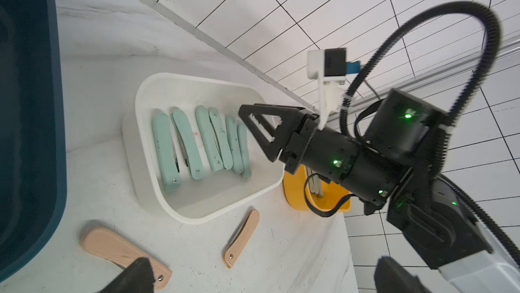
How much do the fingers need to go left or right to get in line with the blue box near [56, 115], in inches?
6.0 inches to the left
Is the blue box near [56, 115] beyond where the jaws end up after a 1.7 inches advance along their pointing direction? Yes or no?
yes
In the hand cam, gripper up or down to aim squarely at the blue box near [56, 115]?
up
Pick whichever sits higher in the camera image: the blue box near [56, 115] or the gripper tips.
the blue box near [56, 115]
